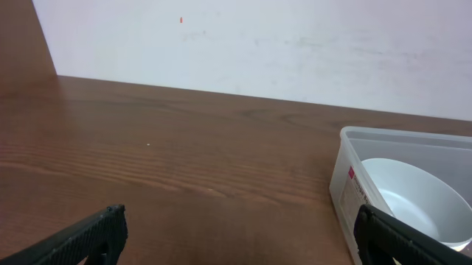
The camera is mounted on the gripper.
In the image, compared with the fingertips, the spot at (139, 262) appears lower.
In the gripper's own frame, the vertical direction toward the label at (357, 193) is down.
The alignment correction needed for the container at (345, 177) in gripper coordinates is 12.6 centimetres right and 9.8 centimetres down.
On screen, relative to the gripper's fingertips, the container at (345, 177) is higher.
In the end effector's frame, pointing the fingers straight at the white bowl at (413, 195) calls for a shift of 21.7 centimetres right and 12.7 centimetres down.
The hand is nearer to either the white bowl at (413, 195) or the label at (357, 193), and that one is the label.
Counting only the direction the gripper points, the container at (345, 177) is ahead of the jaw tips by 15.9 centimetres.
